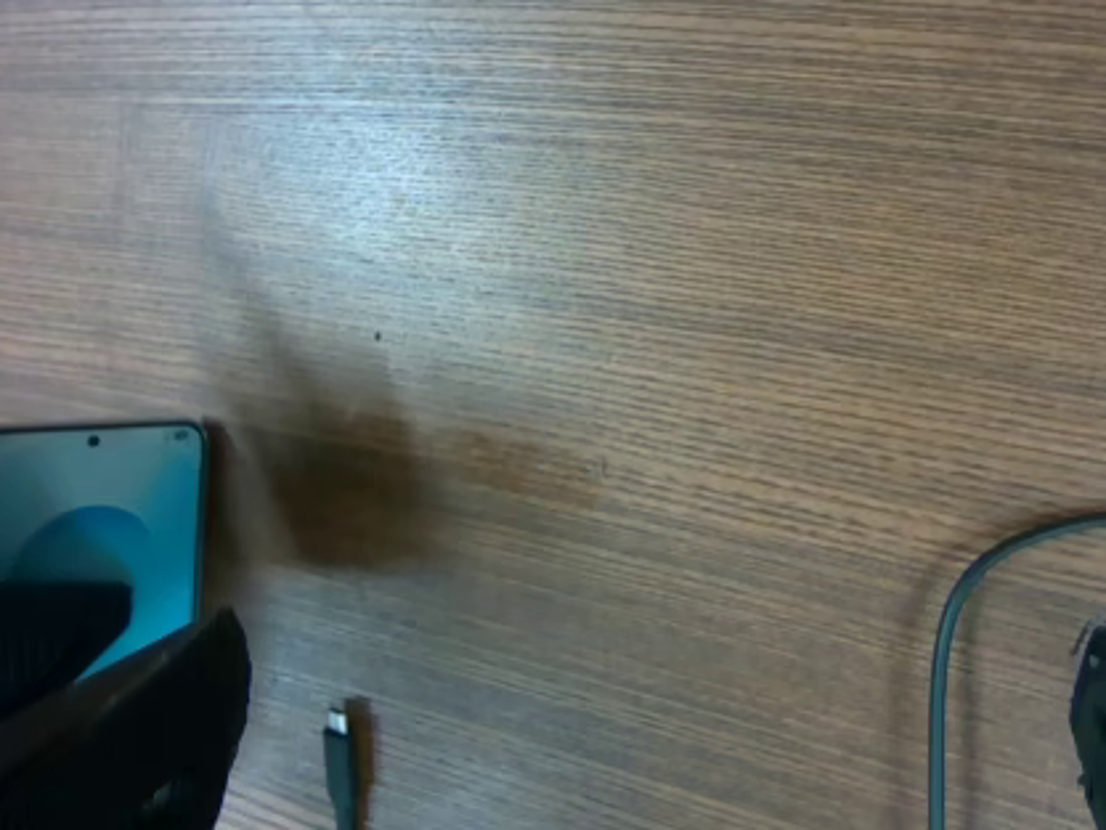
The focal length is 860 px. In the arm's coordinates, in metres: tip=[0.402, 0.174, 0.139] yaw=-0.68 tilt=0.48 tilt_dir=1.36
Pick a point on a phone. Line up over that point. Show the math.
Phone: at (72, 497)
Where the gripper would land: (787, 475)
Error right in the image ≈ -0.197 m
Error up in the image ≈ -0.009 m
Image right, in the arm's axes = (cos(yaw), sin(yaw)) = (cos(-0.68), sin(-0.68)) = (0.778, -0.629)
Image up, in the arm's axes = (-sin(yaw), cos(yaw)) = (0.629, 0.778)
Move = error right · image right + error up · image up = -0.197 · (0.778, -0.629) + (-0.009) · (0.629, 0.778) = (-0.159, 0.117) m
New position = tip + move = (0.402, 0.174) + (-0.159, 0.117) = (0.243, 0.291) m
Length of the move = √((-0.159)² + 0.117²) = 0.197 m
Lined up before moving (within 0.02 m)? 0.197 ≥ 0.02, so no
